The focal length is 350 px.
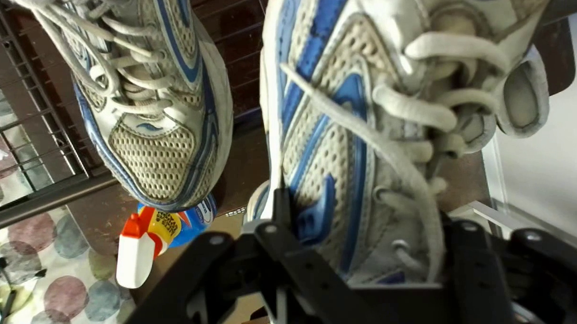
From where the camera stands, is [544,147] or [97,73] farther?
[544,147]

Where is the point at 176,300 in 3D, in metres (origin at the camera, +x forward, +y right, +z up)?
(0.086, -0.028, -0.034)

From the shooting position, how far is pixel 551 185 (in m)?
1.13

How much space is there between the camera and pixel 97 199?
2.024 feet

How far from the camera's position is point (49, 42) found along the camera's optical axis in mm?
554

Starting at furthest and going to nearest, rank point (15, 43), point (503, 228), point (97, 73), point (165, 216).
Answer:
1. point (503, 228)
2. point (15, 43)
3. point (165, 216)
4. point (97, 73)

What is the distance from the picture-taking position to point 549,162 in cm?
110.3

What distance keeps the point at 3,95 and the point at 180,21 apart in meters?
0.53

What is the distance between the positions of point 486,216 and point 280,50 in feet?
4.95

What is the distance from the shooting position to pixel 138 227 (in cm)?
36.5

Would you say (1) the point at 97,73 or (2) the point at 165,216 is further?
(2) the point at 165,216

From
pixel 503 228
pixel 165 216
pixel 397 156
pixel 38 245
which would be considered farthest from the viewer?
pixel 503 228

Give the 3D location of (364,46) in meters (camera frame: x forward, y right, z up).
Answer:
(0.122, 0.027, 0.040)

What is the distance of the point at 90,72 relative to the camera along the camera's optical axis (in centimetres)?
20.7

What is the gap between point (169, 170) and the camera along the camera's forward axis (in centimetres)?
24.0

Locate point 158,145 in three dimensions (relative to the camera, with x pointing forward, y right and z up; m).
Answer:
(0.236, -0.088, 0.011)

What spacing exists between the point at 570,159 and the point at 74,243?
1.56 metres

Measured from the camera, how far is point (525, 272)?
116 millimetres

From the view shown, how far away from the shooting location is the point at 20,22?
544 millimetres

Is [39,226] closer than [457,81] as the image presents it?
No

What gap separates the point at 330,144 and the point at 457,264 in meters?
0.06

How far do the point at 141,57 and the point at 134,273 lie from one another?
265mm

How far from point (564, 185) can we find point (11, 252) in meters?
1.72
